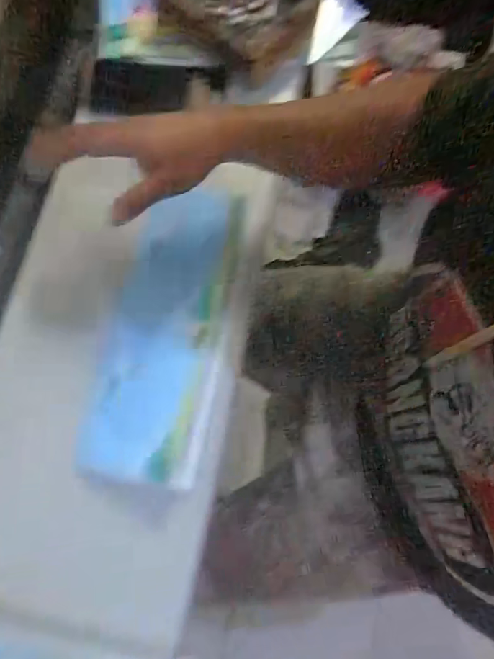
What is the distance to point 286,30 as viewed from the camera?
0.591 metres

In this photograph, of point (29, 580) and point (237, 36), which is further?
point (237, 36)

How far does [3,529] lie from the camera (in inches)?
18.52

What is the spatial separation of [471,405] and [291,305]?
1.032 ft

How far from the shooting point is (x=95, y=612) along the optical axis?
47.0 centimetres

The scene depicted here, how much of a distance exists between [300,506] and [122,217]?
1.280 ft

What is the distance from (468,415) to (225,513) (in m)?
0.348

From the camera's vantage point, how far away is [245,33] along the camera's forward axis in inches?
23.13

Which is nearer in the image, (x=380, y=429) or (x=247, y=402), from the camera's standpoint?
(x=380, y=429)

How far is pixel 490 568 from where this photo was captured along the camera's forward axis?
0.330 meters

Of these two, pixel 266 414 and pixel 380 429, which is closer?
pixel 380 429

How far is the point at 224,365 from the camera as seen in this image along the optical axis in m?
0.492

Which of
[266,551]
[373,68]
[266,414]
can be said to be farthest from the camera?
[373,68]

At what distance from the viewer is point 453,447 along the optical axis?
0.344 meters

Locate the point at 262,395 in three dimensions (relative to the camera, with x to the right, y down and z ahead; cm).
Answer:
(1.9, 8.6, 61.5)

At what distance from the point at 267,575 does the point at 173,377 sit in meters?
0.253

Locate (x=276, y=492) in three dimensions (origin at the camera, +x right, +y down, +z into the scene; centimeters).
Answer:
(3.6, 20.1, 58.5)

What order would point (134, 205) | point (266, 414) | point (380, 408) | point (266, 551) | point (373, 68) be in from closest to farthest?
point (134, 205) < point (380, 408) < point (266, 551) < point (266, 414) < point (373, 68)

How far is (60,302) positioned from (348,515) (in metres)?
0.393

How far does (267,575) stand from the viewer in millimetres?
530

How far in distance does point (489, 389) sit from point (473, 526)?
10.6 cm

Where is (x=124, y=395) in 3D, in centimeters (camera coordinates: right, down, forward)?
(-12.3, 6.7, 47.6)

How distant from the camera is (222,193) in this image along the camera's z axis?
0.493 metres
